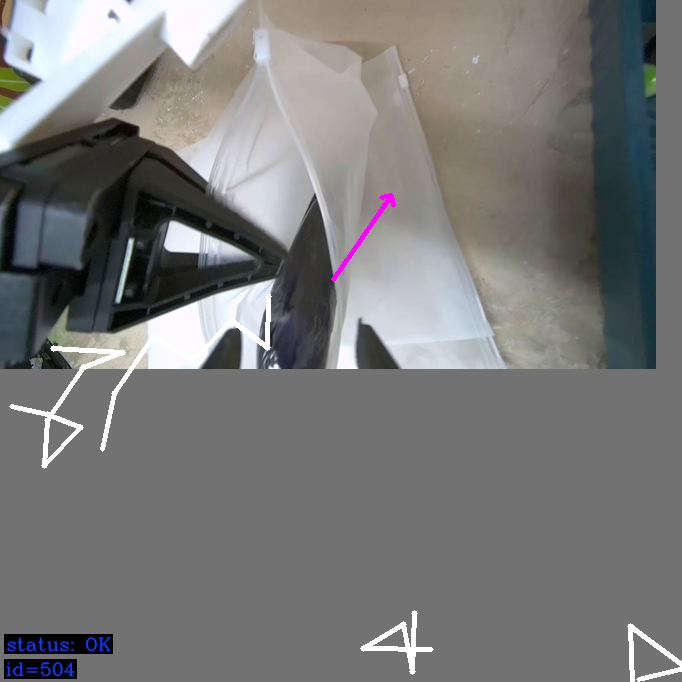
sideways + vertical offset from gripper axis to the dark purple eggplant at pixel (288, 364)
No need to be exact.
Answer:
left 3mm, then down 17mm
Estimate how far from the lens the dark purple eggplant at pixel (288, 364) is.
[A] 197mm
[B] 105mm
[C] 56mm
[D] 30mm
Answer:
B
